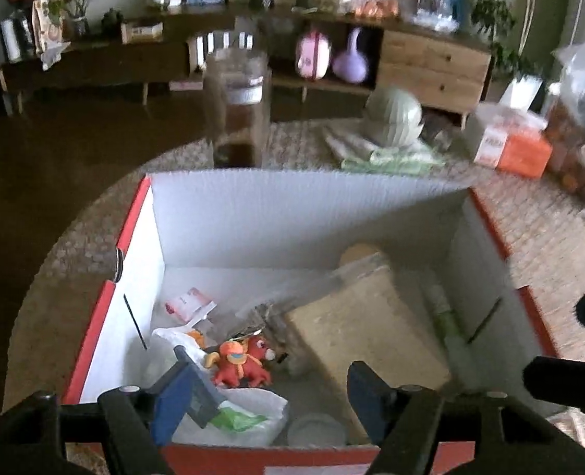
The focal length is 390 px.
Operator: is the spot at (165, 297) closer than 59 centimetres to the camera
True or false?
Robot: True
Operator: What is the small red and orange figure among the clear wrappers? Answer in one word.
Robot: Toy
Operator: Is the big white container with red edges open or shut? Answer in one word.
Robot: Open
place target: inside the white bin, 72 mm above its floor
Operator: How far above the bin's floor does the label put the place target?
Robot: 72 mm
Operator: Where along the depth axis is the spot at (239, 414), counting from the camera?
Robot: ~21.0 centimetres
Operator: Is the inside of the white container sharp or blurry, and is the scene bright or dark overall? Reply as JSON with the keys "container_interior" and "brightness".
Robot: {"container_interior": "slightly blurry", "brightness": "bright"}
